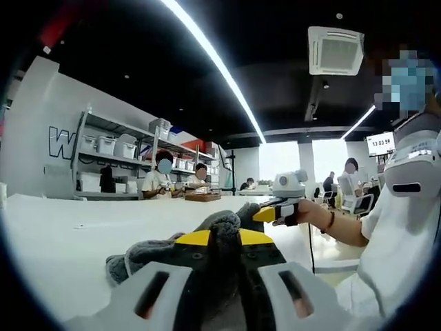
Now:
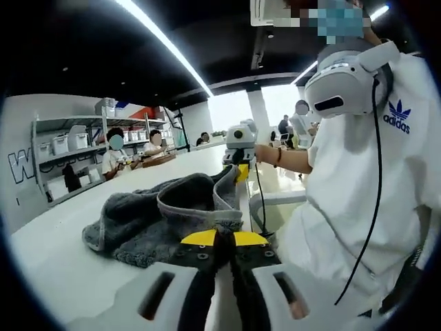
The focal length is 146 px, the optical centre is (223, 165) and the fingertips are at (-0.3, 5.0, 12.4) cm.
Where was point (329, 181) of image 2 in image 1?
[385, 259]
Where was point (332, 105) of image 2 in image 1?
[409, 189]
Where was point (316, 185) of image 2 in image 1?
[371, 261]
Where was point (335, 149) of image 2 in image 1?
[395, 226]
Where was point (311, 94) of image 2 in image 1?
[391, 175]
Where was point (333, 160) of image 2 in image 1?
[392, 238]
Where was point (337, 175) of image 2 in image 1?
[393, 254]
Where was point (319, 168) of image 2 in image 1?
[375, 243]
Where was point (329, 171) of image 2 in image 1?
[386, 248]
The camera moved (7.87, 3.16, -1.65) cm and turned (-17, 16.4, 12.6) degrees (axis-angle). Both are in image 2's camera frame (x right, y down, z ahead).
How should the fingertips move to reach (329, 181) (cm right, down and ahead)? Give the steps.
Match in image 1: (385, 259)
Lens distortion: too large to triangulate
Estimated depth ≈ 20.2 cm
Right of the camera ≈ 18.4 cm
Down from the camera ≈ 2.7 cm
From the fingertips = (right, down, depth) − fingertips = (18.4, 2.7, 20.2) − (-0.3, 5.0, 12.4) = (18.7, -2.3, 7.8) cm
Between the fingers? no
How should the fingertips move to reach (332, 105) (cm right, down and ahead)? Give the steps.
Match in image 1: (409, 189)
Lens distortion: too large to triangulate
Estimated depth ≈ 14.6 cm
Right of the camera ≈ 15.1 cm
Down from the camera ≈ -8.4 cm
From the fingertips = (right, down, depth) − fingertips = (15.1, -8.4, 14.6) − (-0.3, 5.0, 12.4) = (15.4, -13.4, 2.2) cm
Between the fingers? no
